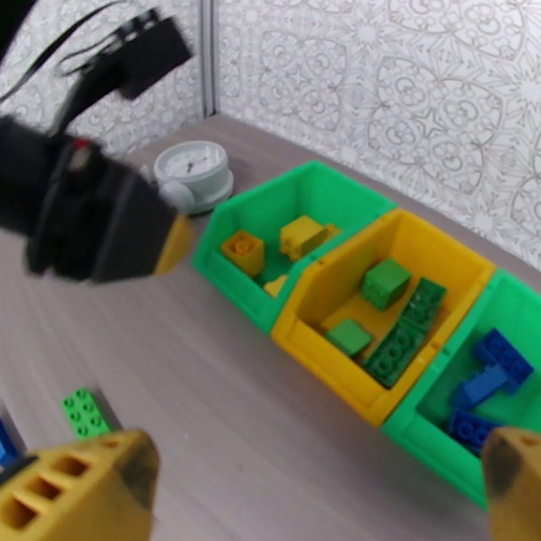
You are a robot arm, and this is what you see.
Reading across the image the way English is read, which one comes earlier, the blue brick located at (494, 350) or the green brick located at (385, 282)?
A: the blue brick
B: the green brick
B
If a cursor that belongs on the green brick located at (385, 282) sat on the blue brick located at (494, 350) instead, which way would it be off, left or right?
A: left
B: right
B
